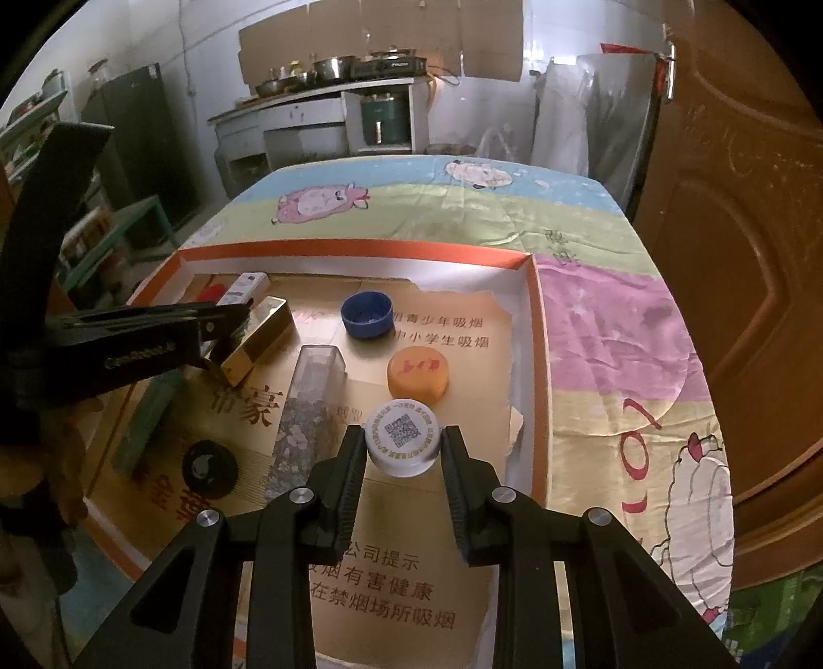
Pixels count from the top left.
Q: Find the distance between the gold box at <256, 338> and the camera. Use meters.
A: The gold box at <256, 338> lies at roughly 0.169 m from the camera.
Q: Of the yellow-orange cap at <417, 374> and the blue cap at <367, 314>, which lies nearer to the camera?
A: Depth-wise, of the yellow-orange cap at <417, 374> and the blue cap at <367, 314>, the nearer is the yellow-orange cap.
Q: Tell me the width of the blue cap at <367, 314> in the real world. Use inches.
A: The breadth of the blue cap at <367, 314> is about 1.2 in.
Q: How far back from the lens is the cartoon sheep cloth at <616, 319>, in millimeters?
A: Seen from the camera, the cartoon sheep cloth at <616, 319> lies at a depth of 185 mm.
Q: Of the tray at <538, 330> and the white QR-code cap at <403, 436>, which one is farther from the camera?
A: Of the white QR-code cap at <403, 436> and the tray at <538, 330>, the camera is farther from the tray.
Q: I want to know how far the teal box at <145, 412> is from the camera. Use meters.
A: The range from the camera to the teal box at <145, 412> is 0.142 m.
